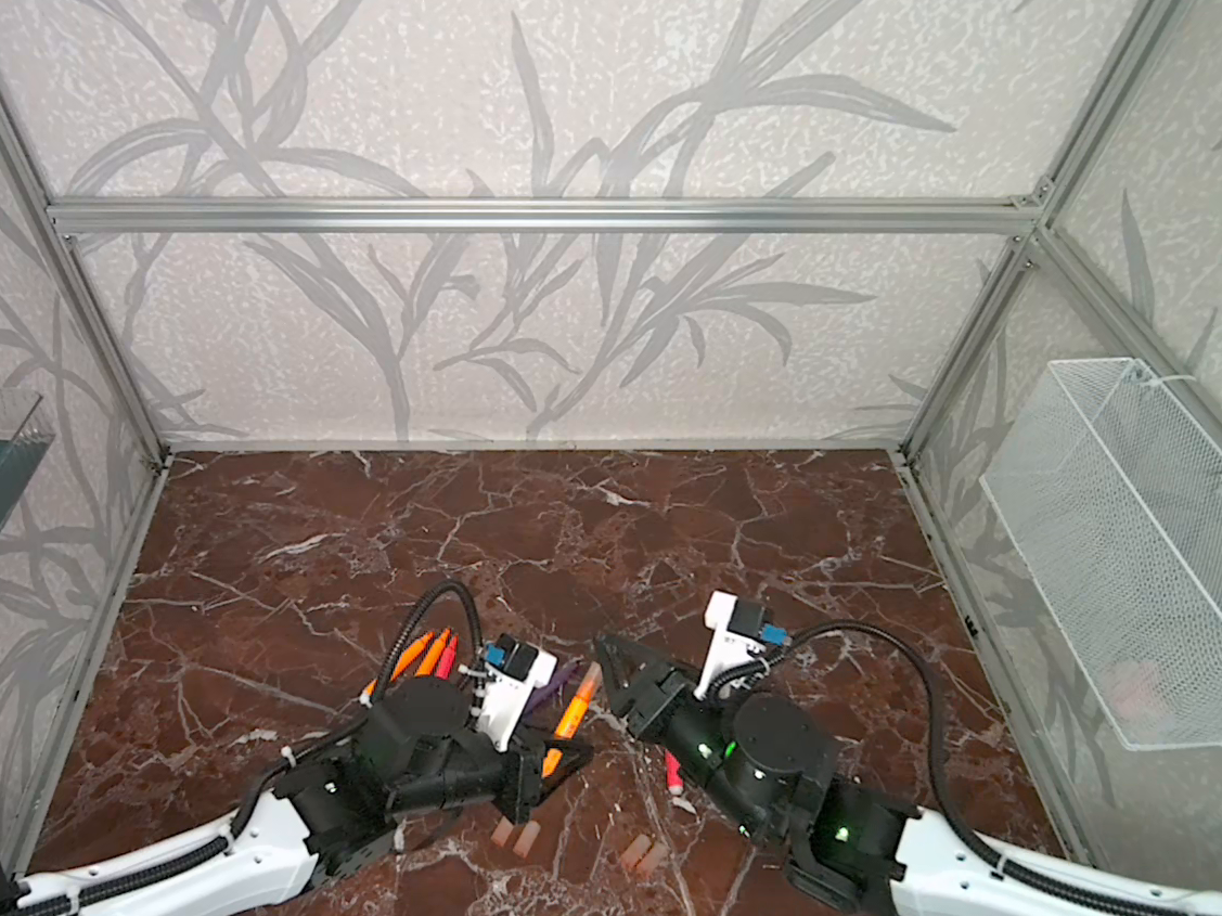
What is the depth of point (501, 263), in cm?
104.3
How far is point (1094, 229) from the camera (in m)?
0.917
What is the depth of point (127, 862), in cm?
48.6
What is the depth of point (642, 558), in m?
1.109
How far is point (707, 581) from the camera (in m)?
1.081
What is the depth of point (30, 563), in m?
0.968
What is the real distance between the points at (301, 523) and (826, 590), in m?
0.734
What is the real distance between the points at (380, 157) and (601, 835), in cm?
80.8
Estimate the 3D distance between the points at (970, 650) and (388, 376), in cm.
87.2
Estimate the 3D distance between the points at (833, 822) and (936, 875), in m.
0.073
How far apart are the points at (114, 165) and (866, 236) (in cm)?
92.5
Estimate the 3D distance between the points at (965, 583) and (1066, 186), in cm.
52.2
